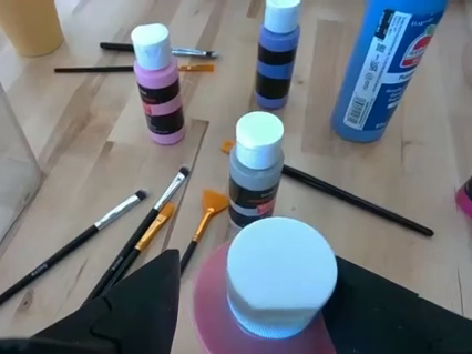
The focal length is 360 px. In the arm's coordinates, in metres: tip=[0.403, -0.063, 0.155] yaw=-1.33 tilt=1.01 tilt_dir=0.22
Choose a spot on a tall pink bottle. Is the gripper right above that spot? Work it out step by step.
Tall pink bottle: at (154, 64)
Where the gripper would land: (249, 265)
Gap right in the image ≈ -0.054 m
Gap up in the image ≈ 0.184 m
Image right, in the arm's axes = (cos(yaw), sin(yaw)) = (cos(-1.33), sin(-1.33)) = (0.238, -0.971)
Image up, in the arm's axes = (-sin(yaw), cos(yaw)) = (0.971, 0.238)
Move = gap right * image right + gap up * image up = -0.054 * (0.238, -0.971) + 0.184 * (0.971, 0.238) = (0.166, 0.096) m
Goal = tip + move = (0.403, -0.063) + (0.166, 0.096) = (0.569, 0.033) m
Distance to move = sqrt(0.166^2 + 0.096^2) = 0.192 m
Lined up (within 0.02 m)? 0.192 >= 0.02, so no
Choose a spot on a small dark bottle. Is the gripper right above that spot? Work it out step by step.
Small dark bottle: at (275, 50)
Where the gripper would land: (249, 265)
Gap right in the image ≈ 0.040 m
Gap up in the image ≈ 0.231 m
Image right, in the arm's axes = (cos(yaw), sin(yaw)) = (cos(-1.33), sin(-1.33)) = (0.238, -0.971)
Image up, in the arm's axes = (-sin(yaw), cos(yaw)) = (0.971, 0.238)
Move = gap right * image right + gap up * image up = 0.040 * (0.238, -0.971) + 0.231 * (0.971, 0.238) = (0.234, 0.016) m
Goal = tip + move = (0.403, -0.063) + (0.234, 0.016) = (0.637, -0.047) m
Distance to move = sqrt(0.234^2 + 0.016^2) = 0.235 m
Lined up (within 0.02 m)? 0.235 >= 0.02, so no
